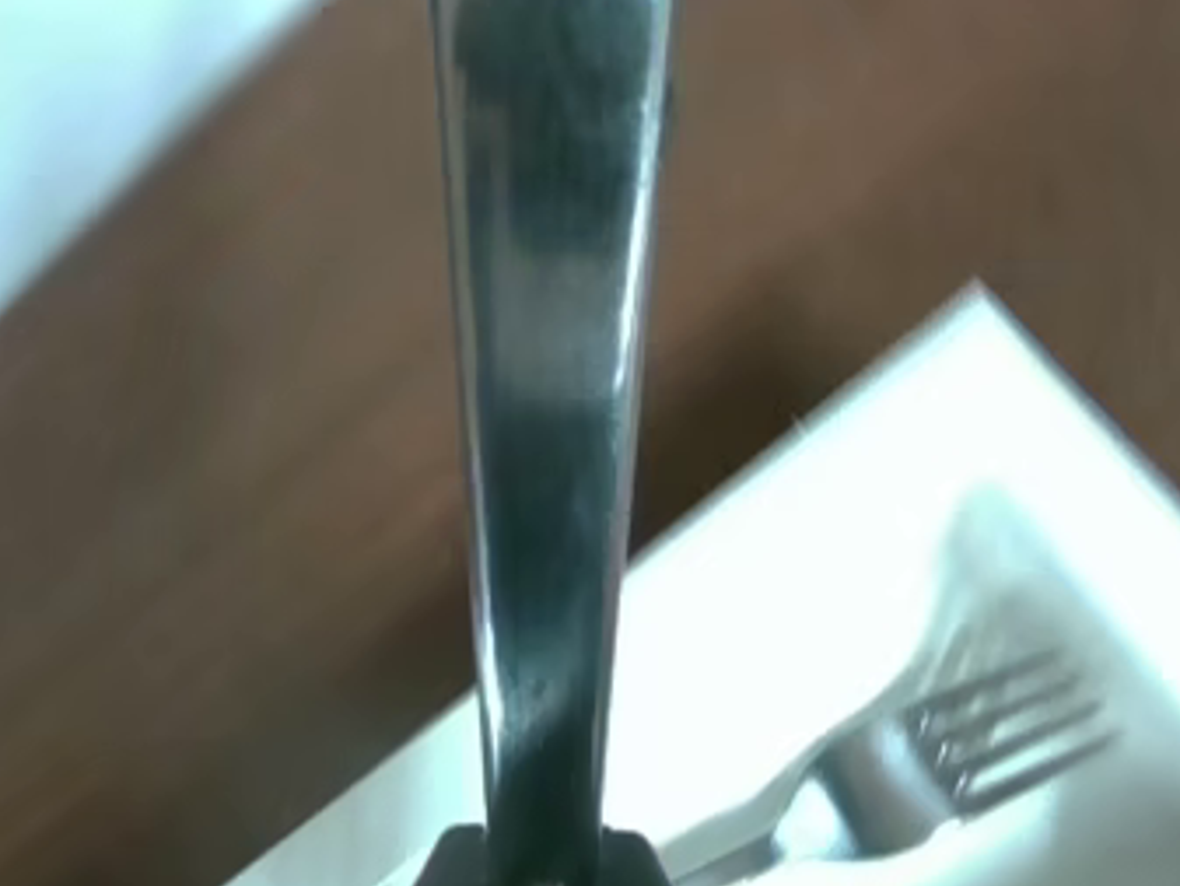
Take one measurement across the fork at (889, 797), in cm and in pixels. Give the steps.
Physical size: about 2.7 cm
Opposite edges: (850, 719), (913, 844)
Size in pixels = sqrt((913 - 850)^2 + (844 - 719)^2) = 140 px
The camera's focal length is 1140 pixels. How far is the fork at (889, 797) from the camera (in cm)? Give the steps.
Distance from the camera = focal length * physical size / size in pixels = 1140 * 2.7 / 140 = 22.0 cm
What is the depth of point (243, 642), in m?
0.303
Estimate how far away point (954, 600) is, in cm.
22.3
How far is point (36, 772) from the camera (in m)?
0.330
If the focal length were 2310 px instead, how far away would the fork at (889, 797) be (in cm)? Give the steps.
Distance from the camera = focal length * physical size / size in pixels = 2310 * 2.7 / 140 = 44.5 cm
